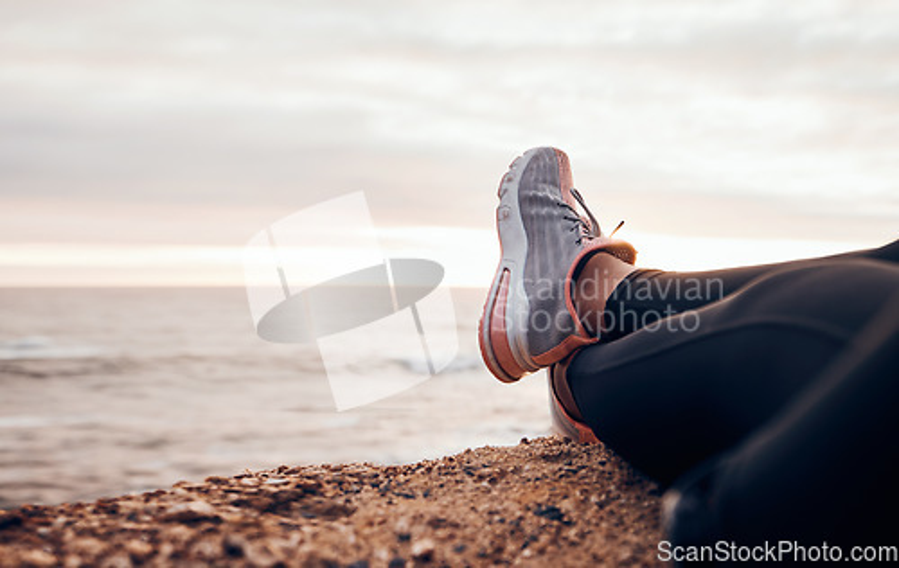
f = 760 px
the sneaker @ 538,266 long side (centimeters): 25.1
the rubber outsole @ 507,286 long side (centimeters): 24.4
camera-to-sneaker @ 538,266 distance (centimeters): 83.2
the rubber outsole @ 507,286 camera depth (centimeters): 85.1
